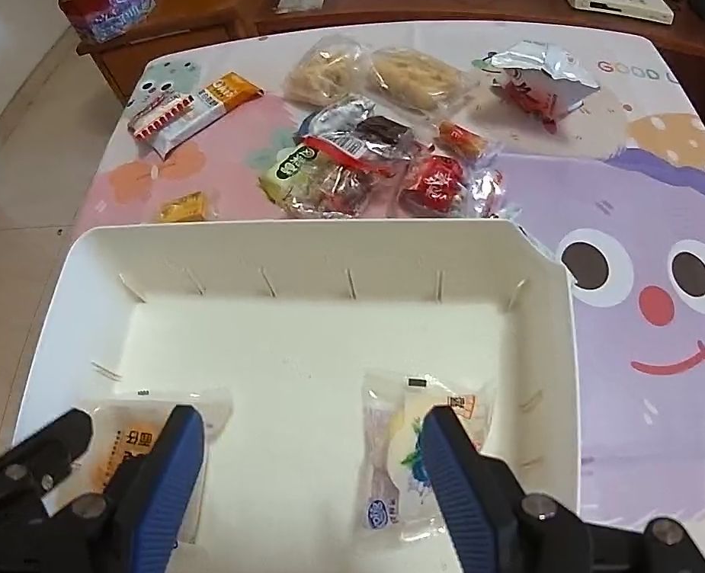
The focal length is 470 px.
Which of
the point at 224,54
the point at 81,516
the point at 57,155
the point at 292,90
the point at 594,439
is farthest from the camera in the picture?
the point at 57,155

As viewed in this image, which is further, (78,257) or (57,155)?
(57,155)

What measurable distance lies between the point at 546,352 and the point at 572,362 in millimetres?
40

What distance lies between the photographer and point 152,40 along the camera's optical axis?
99.5 centimetres

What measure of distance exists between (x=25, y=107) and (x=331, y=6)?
173.0 cm

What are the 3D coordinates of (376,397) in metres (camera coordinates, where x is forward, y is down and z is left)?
(0.293, 0.071, -0.016)

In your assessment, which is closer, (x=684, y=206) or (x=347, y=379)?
(x=347, y=379)

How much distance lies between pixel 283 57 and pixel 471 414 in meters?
0.432

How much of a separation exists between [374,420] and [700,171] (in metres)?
0.381

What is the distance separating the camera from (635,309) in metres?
0.297

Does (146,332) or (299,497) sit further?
(146,332)

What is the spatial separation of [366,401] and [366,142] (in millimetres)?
199

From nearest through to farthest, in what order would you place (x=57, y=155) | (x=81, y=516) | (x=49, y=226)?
(x=81, y=516), (x=49, y=226), (x=57, y=155)

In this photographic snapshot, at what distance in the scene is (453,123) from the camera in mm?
400

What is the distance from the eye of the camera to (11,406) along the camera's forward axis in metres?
1.030

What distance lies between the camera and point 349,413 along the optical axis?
0.289 m

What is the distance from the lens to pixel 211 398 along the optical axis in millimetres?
300

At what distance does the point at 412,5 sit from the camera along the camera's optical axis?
102.9cm

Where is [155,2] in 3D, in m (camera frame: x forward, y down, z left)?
(1.021, -0.785, 0.520)

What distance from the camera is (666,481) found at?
239 mm

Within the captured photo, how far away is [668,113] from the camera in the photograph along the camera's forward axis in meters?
0.383

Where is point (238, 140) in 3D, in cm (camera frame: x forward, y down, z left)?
(42.5, -14.2, 10.9)

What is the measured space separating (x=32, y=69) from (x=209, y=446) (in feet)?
8.154
